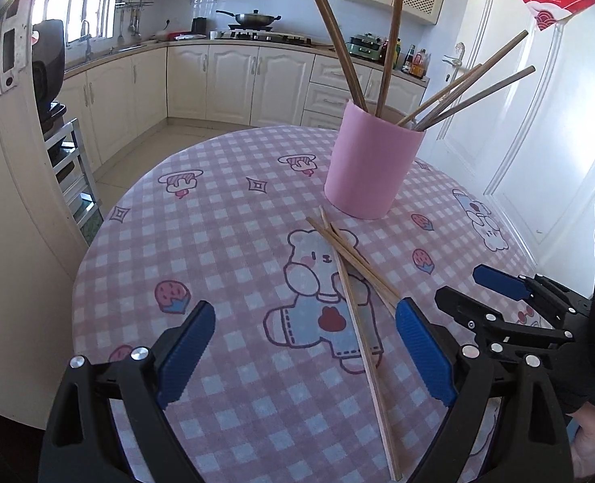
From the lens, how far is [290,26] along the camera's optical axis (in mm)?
1546

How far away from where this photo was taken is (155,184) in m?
0.24

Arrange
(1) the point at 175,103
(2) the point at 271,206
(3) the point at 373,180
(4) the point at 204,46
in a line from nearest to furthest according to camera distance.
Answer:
(3) the point at 373,180 → (2) the point at 271,206 → (4) the point at 204,46 → (1) the point at 175,103

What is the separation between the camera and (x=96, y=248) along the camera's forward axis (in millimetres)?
172

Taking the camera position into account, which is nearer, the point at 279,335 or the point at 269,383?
the point at 269,383

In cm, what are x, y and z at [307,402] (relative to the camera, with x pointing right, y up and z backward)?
(0.5, -10.0, -13.1)

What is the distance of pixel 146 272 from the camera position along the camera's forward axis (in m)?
0.17

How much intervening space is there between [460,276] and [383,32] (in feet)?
7.35

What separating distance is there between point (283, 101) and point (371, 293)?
180.1 cm

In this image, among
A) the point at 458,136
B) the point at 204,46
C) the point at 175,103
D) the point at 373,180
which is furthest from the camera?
the point at 175,103

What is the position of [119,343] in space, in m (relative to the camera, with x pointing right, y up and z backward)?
(-0.122, -0.071, -0.128)

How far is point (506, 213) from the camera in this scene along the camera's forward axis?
0.42 meters

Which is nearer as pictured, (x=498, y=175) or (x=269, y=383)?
(x=269, y=383)

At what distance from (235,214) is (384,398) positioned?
0.20 meters

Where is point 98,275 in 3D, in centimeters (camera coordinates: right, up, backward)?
(-16.5, -2.9, -15.6)

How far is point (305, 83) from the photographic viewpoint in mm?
1506

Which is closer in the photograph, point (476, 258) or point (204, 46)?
point (476, 258)

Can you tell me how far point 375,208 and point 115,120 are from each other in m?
1.77

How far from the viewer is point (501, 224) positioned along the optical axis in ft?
1.05

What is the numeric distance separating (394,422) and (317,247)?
15.7cm

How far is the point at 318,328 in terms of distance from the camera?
168 millimetres

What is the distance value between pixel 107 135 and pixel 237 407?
177.9 cm

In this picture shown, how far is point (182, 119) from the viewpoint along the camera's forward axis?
1817 mm
